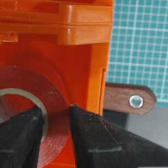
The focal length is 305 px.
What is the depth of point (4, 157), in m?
0.086
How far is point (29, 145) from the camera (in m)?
0.123
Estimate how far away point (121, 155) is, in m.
0.089
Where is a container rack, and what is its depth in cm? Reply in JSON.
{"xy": [25, 29], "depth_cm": 14.3}
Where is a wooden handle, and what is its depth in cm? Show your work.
Position in the image: (129, 98)
Opposite edges: (128, 112), (131, 85)
Span in pixels = sqrt((131 - 128)^2 + (112 - 85)^2) = 27 px
Actual span: about 2.4 cm
Depth = focal length * actual span / span in pixels = 305 * 2.4 / 27 = 27.1 cm
